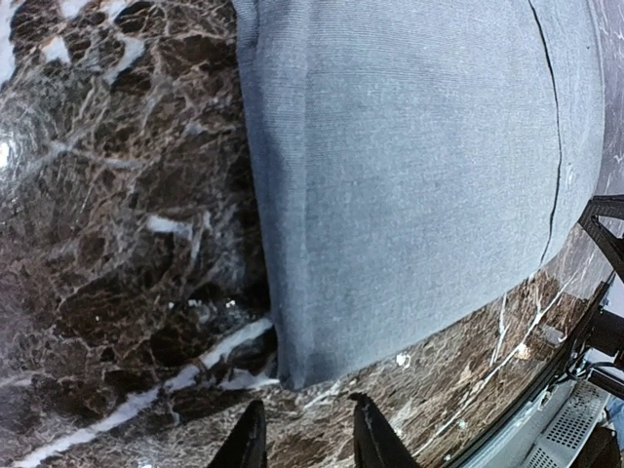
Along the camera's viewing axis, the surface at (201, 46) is 0.07 m out.
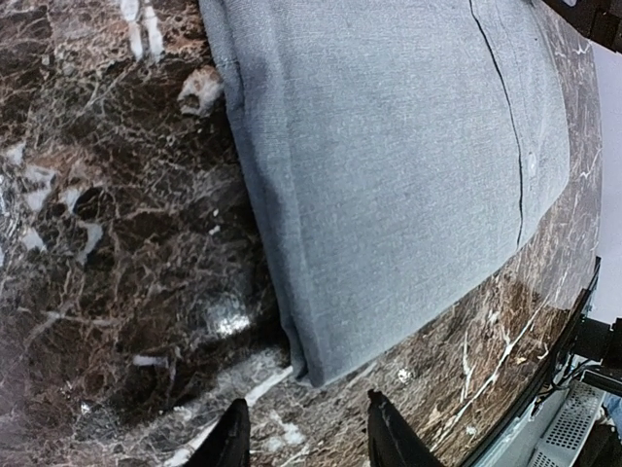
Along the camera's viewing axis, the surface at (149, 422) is 0.09 m out.
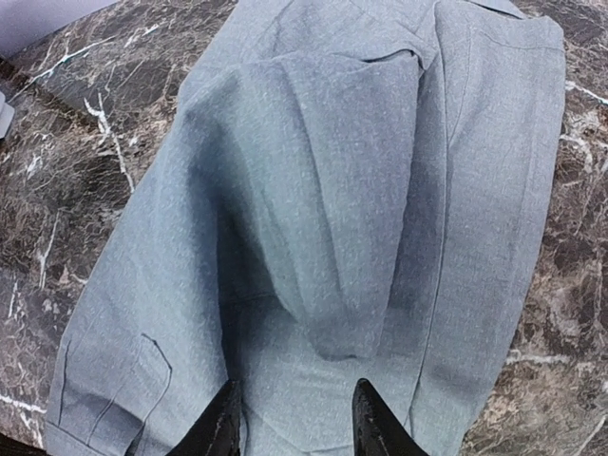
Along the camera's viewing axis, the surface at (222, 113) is 0.12 m out.
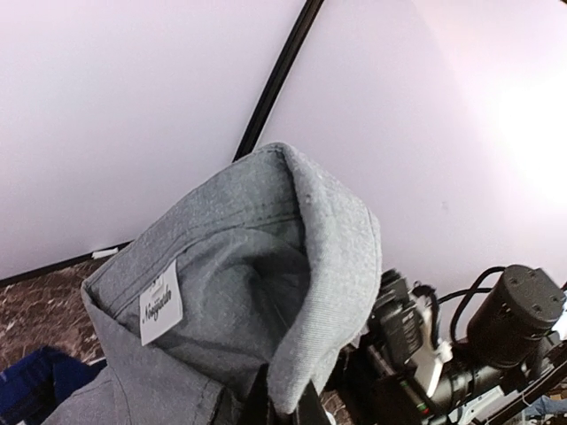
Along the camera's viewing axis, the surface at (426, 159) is 0.58 m out.
